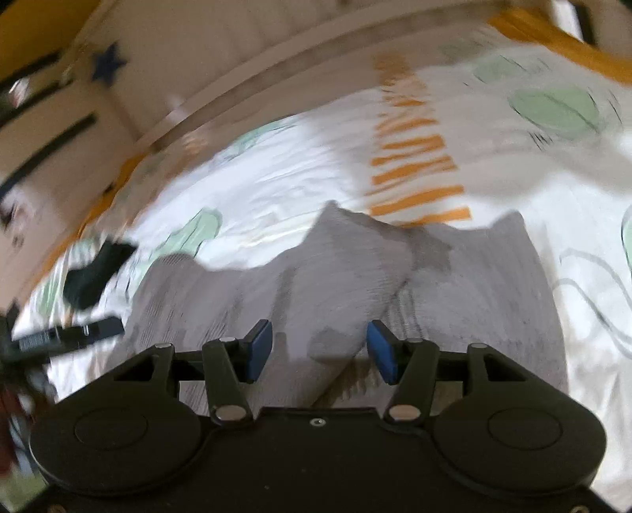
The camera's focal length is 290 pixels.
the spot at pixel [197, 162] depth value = 90 cm
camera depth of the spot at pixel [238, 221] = 42 cm
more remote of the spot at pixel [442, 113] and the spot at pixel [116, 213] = the spot at pixel [116, 213]
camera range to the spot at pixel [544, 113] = 24 cm
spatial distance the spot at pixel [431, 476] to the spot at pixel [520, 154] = 29 cm
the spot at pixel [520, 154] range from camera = 22 cm
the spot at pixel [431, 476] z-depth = 4 cm
